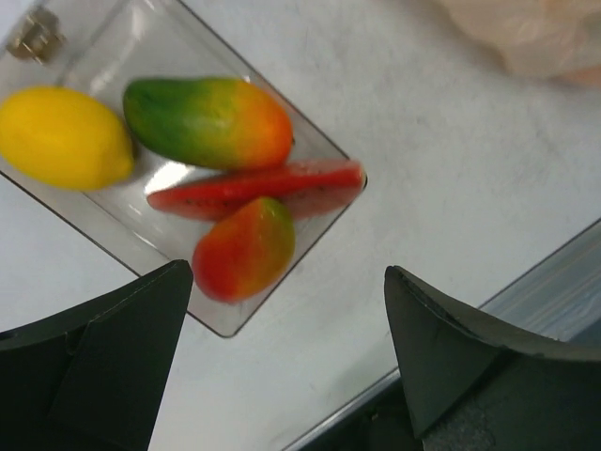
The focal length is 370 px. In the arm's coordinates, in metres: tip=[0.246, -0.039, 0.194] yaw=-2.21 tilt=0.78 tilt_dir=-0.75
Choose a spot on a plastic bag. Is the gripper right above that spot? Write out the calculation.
Plastic bag: at (543, 38)
Spot straight below the gripper: (278, 240)
Gap right in the picture: about 0.184 m
Gap up in the picture: about 0.138 m
Picture right, in the arm's axes = (cos(yaw), sin(yaw)) = (cos(-2.21), sin(-2.21)) = (-0.597, -0.803)
Picture up, in the arm's axes = (-sin(yaw), cos(yaw)) = (0.803, -0.597)
Move = gap right * picture right + gap up * picture up = 0.184 * (-0.597, -0.803) + 0.138 * (0.803, -0.597) = (0.001, -0.230) m
New position = tip + move = (0.246, -0.039) + (0.001, -0.230) = (0.247, -0.269) m
Distance to move = sqrt(0.001^2 + (-0.230)^2) = 0.230 m
Lined up (within 0.02 m)? 0.230 >= 0.02, so no
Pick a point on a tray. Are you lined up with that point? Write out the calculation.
Tray: at (107, 42)
Spot straight below the gripper: (278, 240)
Gap right in the picture: about -0.129 m
Gap up in the picture: about 0.146 m
Picture right, in the arm's axes = (cos(yaw), sin(yaw)) = (cos(-2.21), sin(-2.21)) = (-0.597, -0.803)
Picture up, in the arm's axes = (-sin(yaw), cos(yaw)) = (0.803, -0.597)
Move = gap right * picture right + gap up * picture up = -0.129 * (-0.597, -0.803) + 0.146 * (0.803, -0.597) = (0.194, 0.016) m
New position = tip + move = (0.246, -0.039) + (0.194, 0.016) = (0.440, -0.023) m
Distance to move = sqrt(0.194^2 + 0.016^2) = 0.195 m
Lined up (within 0.02 m)? 0.195 >= 0.02, so no
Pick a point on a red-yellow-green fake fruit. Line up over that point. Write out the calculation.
Red-yellow-green fake fruit: at (247, 249)
Spot straight below the gripper: (278, 240)
Gap right in the picture: about -0.020 m
Gap up in the picture: about -0.005 m
Picture right, in the arm's axes = (cos(yaw), sin(yaw)) = (cos(-2.21), sin(-2.21)) = (-0.597, -0.803)
Picture up, in the arm's axes = (-sin(yaw), cos(yaw)) = (0.803, -0.597)
Move = gap right * picture right + gap up * picture up = -0.020 * (-0.597, -0.803) + (-0.005) * (0.803, -0.597) = (0.008, 0.019) m
New position = tip + move = (0.246, -0.039) + (0.008, 0.019) = (0.254, -0.020) m
Distance to move = sqrt(0.008^2 + 0.019^2) = 0.021 m
Already lined up (within 0.02 m)? 0.021 >= 0.02, so no
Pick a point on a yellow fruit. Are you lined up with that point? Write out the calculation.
Yellow fruit: at (61, 136)
Spot straight below the gripper: (278, 240)
Gap right in the picture: about -0.137 m
Gap up in the picture: about 0.067 m
Picture right, in the arm's axes = (cos(yaw), sin(yaw)) = (cos(-2.21), sin(-2.21)) = (-0.597, -0.803)
Picture up, in the arm's axes = (-sin(yaw), cos(yaw)) = (0.803, -0.597)
Move = gap right * picture right + gap up * picture up = -0.137 * (-0.597, -0.803) + 0.067 * (0.803, -0.597) = (0.136, 0.070) m
New position = tip + move = (0.246, -0.039) + (0.136, 0.070) = (0.382, 0.031) m
Distance to move = sqrt(0.136^2 + 0.070^2) = 0.153 m
Lined up (within 0.02 m)? 0.153 >= 0.02, so no
